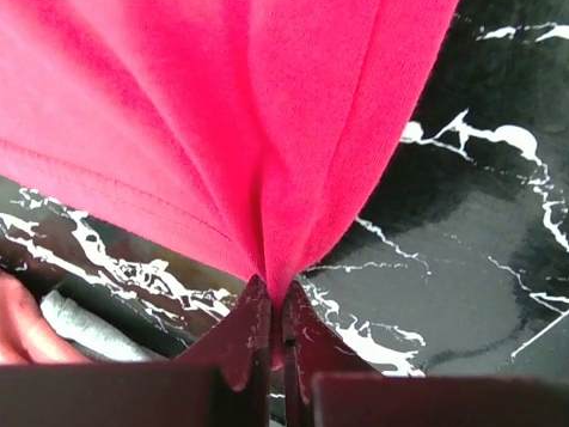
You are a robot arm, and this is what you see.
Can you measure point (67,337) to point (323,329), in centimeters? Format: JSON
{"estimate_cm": 16.6}
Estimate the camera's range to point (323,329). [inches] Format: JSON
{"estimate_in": 3.9}
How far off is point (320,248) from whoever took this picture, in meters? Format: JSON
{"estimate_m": 0.123}
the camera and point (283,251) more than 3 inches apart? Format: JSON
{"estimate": true}
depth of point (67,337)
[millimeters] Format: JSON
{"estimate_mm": 218}
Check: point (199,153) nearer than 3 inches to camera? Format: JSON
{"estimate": false}
